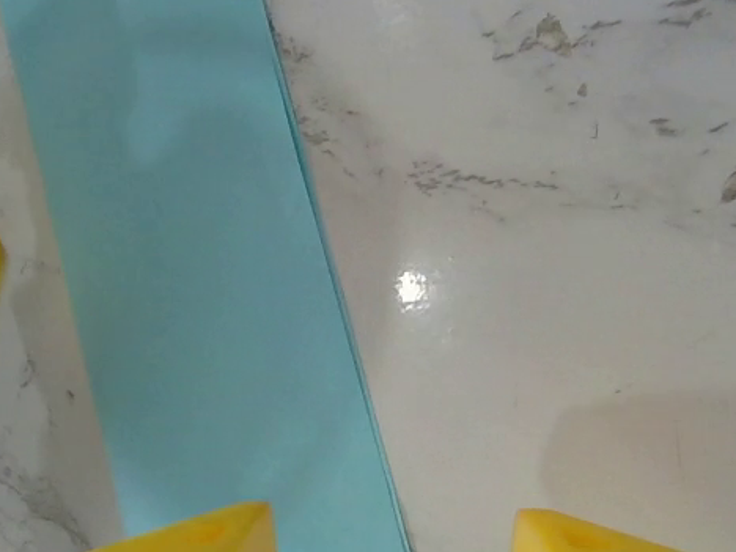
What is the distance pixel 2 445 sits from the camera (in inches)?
9.13

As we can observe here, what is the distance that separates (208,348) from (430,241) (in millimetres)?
72

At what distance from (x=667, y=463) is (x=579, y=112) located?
6.2 centimetres

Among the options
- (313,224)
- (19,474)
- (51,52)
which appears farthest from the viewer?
(19,474)

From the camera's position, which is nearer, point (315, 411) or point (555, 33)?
point (555, 33)

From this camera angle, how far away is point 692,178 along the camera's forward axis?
0.319 feet

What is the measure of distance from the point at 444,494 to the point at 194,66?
0.120m

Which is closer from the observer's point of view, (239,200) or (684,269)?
(684,269)

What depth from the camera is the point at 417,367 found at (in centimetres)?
12.8

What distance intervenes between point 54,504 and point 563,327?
191mm

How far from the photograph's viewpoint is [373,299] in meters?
0.133

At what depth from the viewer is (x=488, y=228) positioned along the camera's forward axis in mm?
118

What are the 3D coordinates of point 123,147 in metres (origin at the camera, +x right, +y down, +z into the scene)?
(-0.069, -0.036, 0.178)

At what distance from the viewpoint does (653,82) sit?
100 millimetres

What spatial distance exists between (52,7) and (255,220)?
105 millimetres

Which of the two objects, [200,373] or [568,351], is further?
[200,373]

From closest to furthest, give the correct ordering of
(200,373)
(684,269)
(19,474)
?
(684,269) < (200,373) < (19,474)

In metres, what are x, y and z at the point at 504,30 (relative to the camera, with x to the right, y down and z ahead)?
(0.025, -0.045, 0.114)

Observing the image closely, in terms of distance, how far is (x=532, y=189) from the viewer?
11.2cm

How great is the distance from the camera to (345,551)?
0.143 metres

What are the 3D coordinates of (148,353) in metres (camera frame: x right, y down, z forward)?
(-0.063, 0.022, 0.179)

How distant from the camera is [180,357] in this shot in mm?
171

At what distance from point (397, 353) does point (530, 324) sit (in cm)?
3.0
